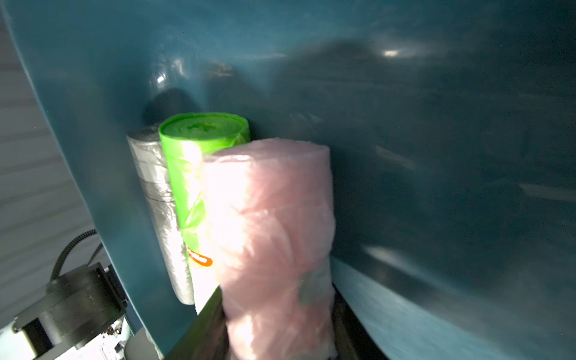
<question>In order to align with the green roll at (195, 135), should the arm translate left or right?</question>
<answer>left</answer>
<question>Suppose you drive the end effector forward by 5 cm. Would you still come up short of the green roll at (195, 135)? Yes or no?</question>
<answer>No.</answer>
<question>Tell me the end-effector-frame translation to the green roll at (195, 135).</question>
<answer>4.1 cm left, 6.1 cm up, 3.3 cm forward.</answer>
